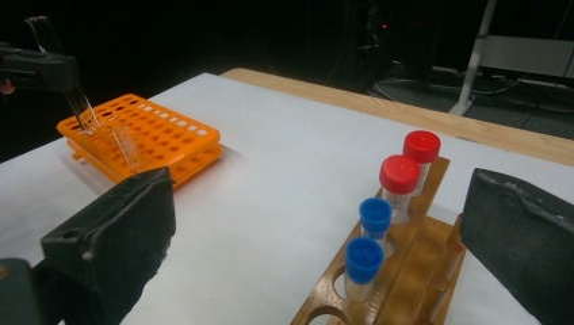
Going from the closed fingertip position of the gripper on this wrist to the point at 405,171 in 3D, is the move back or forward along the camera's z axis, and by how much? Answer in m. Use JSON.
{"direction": "forward", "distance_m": 0.048}

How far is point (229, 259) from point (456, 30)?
2.088 meters

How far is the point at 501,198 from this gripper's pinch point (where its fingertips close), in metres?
0.060

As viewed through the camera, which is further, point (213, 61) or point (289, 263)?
point (213, 61)

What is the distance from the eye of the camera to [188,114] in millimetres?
527

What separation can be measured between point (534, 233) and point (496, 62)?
69.36 inches

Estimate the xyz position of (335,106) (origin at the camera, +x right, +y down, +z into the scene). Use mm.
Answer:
(88, -102, 535)

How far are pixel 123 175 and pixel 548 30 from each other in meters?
1.960

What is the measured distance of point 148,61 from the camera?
114.6 cm

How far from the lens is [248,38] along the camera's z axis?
5.371 feet

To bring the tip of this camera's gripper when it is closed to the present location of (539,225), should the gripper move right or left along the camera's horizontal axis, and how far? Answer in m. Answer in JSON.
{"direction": "right", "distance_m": 0.044}

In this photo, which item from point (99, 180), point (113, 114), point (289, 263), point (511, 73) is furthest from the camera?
point (511, 73)

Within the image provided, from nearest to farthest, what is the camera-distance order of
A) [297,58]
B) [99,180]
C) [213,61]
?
[99,180], [213,61], [297,58]

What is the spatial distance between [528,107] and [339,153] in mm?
1728

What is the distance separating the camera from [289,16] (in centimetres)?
154.5

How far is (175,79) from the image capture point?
4.190 ft

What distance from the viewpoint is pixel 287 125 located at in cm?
46.2

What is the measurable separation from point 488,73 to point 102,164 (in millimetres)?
2189

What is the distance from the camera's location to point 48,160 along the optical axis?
44.7 cm

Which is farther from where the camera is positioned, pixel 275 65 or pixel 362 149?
pixel 275 65

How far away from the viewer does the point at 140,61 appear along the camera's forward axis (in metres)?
1.116

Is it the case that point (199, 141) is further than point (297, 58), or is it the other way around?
point (297, 58)

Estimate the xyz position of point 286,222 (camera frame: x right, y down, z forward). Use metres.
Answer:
(0.000, 0.063, 0.308)

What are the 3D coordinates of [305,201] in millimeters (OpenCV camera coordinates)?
(21, 43, 330)

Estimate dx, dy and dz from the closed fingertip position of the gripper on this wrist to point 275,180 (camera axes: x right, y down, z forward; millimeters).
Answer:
(-22, 16, 250)

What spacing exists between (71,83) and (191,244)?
17.9cm

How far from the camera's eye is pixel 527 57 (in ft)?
4.449
